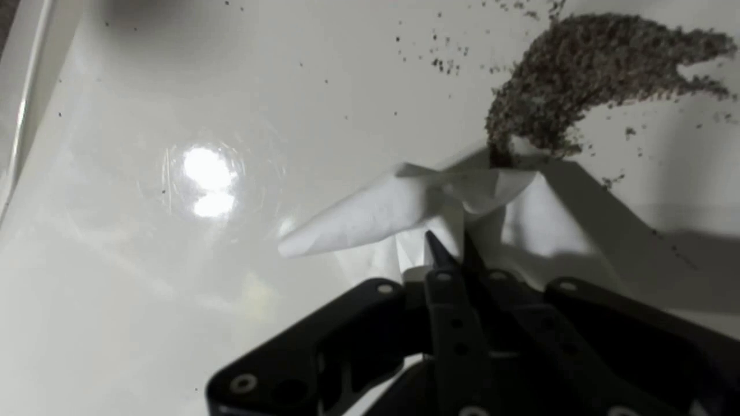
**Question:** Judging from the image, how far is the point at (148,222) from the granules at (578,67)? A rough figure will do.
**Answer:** 20 cm

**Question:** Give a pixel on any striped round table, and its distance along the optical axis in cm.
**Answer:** striped round table not found

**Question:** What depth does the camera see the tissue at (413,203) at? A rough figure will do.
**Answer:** 15 cm

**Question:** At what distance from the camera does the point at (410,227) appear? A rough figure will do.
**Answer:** 15 cm

